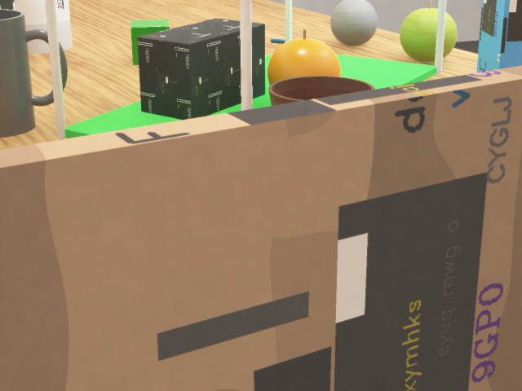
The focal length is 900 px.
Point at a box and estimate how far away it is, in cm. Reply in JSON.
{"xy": [197, 68], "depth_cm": 88.3}
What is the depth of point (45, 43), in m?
1.237
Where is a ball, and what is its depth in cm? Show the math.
Pixel: (353, 22)
Endpoints: (330, 23), (377, 23)
Size in pixels = 377 - 330 = 47 px
True size ≈ 6.4 cm
Depth = focal length · true size / size in pixels = 900 · 6.4 / 47 = 122.6 cm
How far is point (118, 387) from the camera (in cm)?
35.3
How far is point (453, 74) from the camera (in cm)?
111.0
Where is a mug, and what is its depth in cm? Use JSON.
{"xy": [19, 74], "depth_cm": 86.8}
